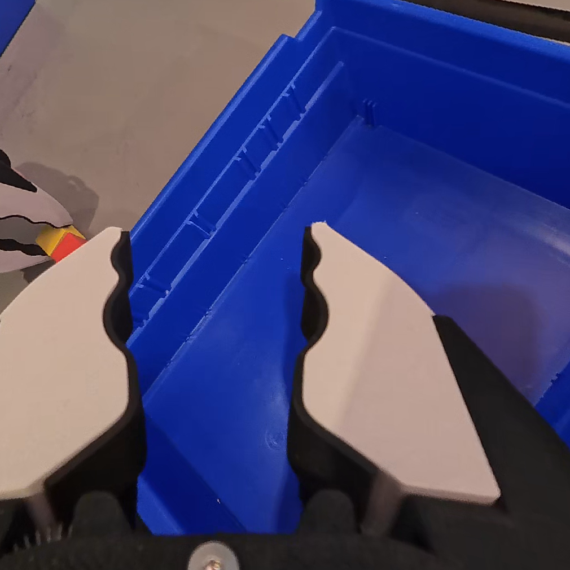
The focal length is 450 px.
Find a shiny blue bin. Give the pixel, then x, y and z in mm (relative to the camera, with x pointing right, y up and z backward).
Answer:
(529, 88), at (107, 91, -218)

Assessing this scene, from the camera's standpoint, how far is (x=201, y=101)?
14.72 inches

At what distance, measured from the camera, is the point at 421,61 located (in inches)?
9.57

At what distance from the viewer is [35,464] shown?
63 mm

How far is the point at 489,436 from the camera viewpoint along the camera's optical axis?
7.6cm

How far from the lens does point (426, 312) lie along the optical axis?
3.90 inches

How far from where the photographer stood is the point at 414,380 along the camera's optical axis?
8.4 cm

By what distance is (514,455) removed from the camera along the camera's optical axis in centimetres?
7.4

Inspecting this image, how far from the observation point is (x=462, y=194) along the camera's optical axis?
0.29m
